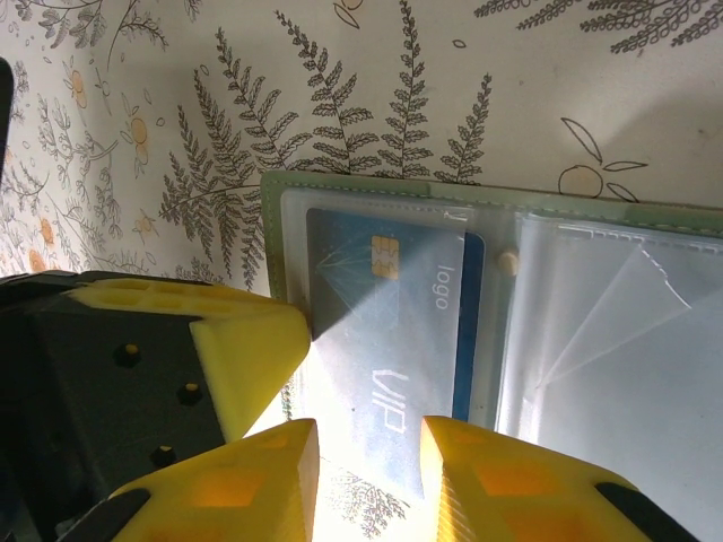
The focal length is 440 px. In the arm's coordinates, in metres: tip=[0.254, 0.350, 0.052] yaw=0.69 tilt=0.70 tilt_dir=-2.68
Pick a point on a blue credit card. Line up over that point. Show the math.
Blue credit card: pixel (388, 279)
Where the gripper would land: (442, 379)
Error right in the image ≈ -0.018 m
Error up in the image ≈ 0.024 m
Image right, in the arm's axes = (cos(yaw), sin(yaw)) = (cos(0.69), sin(0.69)) = (0.771, 0.637)
Image up, in the arm's axes = (-sin(yaw), cos(yaw)) = (-0.637, 0.771)
Move = error right * image right + error up * image up = -0.018 * (0.771, 0.637) + 0.024 * (-0.637, 0.771) = (-0.029, 0.007) m
New position = tip + move = (0.254, 0.350) + (-0.029, 0.007) = (0.225, 0.357) m
Distance to move = sqrt((-0.029)^2 + 0.007^2) = 0.030 m
Lined up before the move (within 0.02 m)? 0.030 >= 0.02, so no
